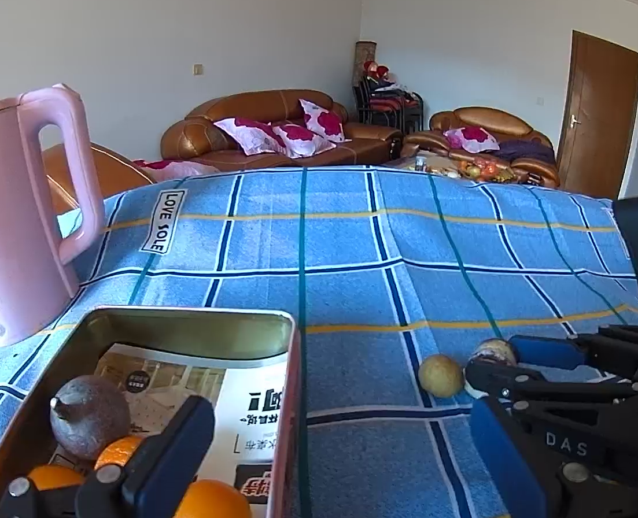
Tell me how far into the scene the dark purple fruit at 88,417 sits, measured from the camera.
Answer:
I'd say 137 mm.
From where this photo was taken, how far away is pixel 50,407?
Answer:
I'd estimate 149 mm.
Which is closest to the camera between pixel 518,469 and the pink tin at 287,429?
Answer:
It's pixel 518,469.
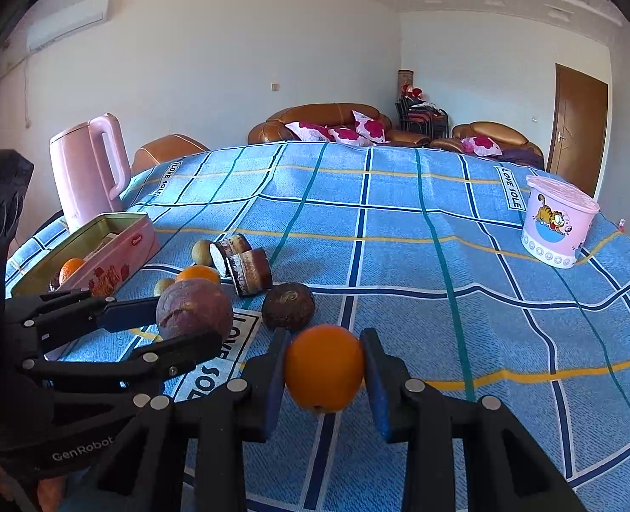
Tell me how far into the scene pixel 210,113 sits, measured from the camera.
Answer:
I'd say 2078 mm.
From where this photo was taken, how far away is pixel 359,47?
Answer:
I'd estimate 2809 mm.
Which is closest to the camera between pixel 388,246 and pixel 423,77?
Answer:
It's pixel 388,246.
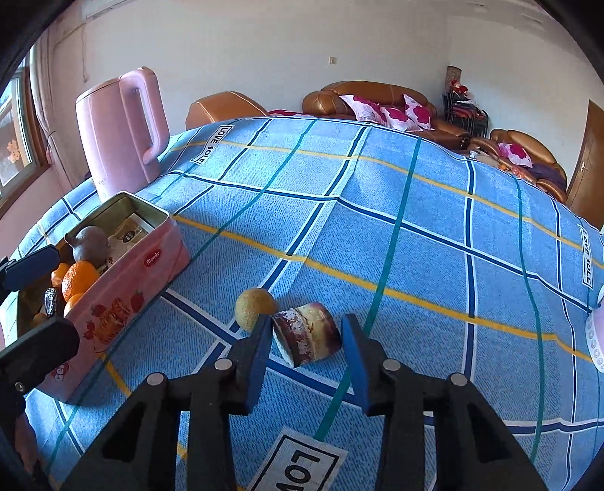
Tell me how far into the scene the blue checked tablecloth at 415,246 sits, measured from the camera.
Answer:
I'd say 189 mm.
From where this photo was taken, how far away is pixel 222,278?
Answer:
I'd estimate 171 mm.
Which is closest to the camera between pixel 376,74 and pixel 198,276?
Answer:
It's pixel 198,276.
